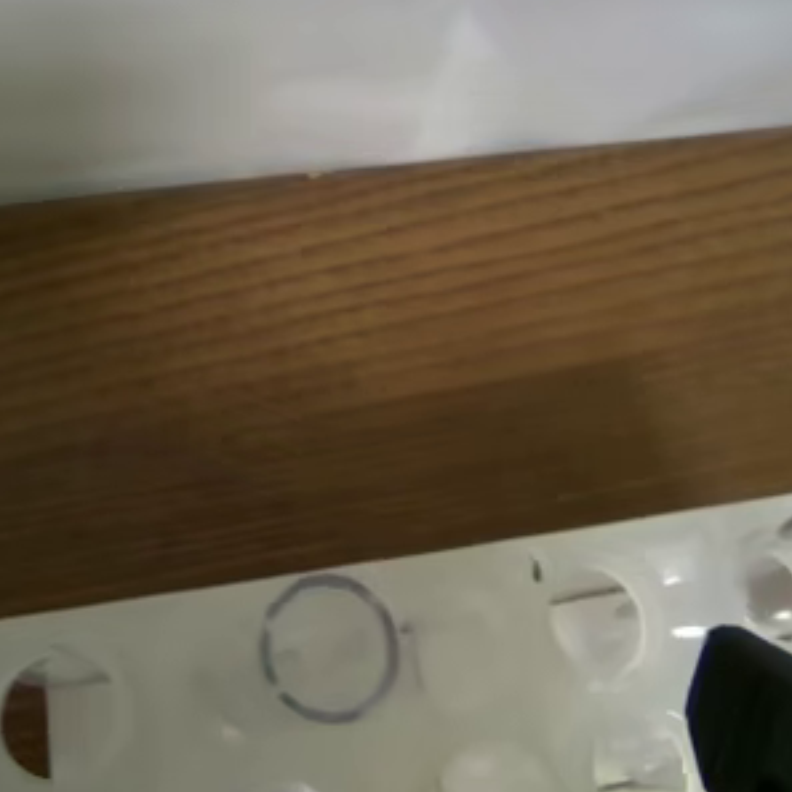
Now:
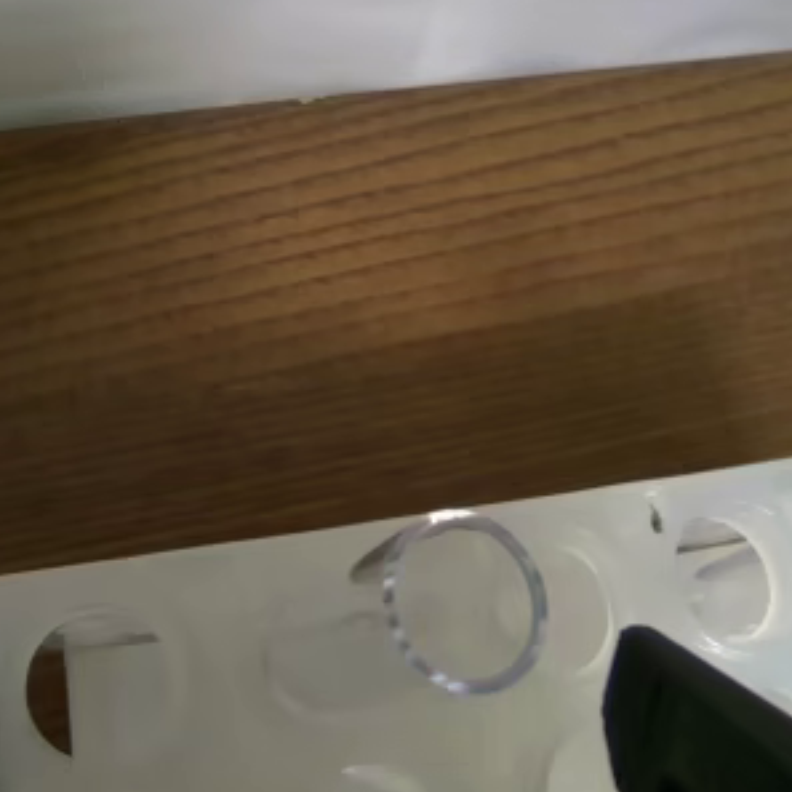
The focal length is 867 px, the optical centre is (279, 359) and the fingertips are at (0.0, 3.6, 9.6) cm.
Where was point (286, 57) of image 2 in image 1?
[292, 137]
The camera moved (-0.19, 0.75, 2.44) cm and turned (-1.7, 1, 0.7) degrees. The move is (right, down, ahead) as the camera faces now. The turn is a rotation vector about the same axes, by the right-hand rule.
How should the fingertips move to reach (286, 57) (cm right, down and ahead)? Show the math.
Match in image 1: (292, 137)
Lens distortion: small
Without the rotation = (292, 137) rotated by (1.7, -1, -0.7) degrees = (274, 109)
Shift in y = 109 − 57 = 52 px
Pixels from centre = 109 − 359 = -250 px
Depth = (focal length × move down − pixels from centre × move ahead) ÷ shift = (867 × 0.75 − (-250) × 2.44) ÷ 52 = (650.25 − (-610)) ÷ 52 = 1260.25 ÷ 52 = 24.2 cm
Right of the camera = (x − centre x) × depth ÷ focal length = (286 − 279) × 24.2 ÷ 867 = 0.2 cm
Down from the camera = (y − centre y) × depth ÷ focal length = (57 − 359) × 24.2 ÷ 867 = -8.4 cm
From the fingertips = (right, down, depth) − fingertips = (0.2, -8.4, 24.2) − (0.0, 3.6, 9.6) = (0.2, -12.0, 14.6) cm
Between the fingers? no
